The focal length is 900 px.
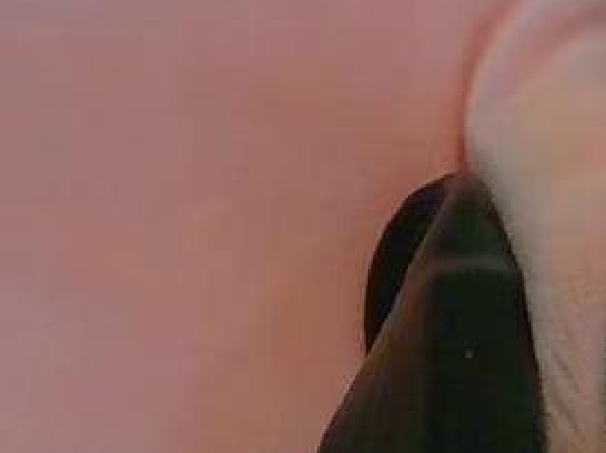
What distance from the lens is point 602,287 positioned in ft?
0.224

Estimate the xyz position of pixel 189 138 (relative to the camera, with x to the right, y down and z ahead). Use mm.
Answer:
(-13, -11, 112)

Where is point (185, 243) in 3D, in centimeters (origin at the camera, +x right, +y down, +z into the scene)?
(-1.3, 0.2, 10.5)

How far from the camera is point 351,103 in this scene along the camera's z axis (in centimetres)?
11.1

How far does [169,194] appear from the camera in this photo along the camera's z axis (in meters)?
0.108

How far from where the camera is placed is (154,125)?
0.112 m

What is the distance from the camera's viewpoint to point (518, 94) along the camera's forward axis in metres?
0.089

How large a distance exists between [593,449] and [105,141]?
2.74 inches

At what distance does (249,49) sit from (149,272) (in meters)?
0.032

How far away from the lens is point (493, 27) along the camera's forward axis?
10.6cm

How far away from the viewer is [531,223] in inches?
2.99

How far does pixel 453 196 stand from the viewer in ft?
0.277

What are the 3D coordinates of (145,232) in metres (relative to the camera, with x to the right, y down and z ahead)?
(-0.017, 0.000, 0.106)

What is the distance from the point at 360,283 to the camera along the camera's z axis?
10.2 centimetres
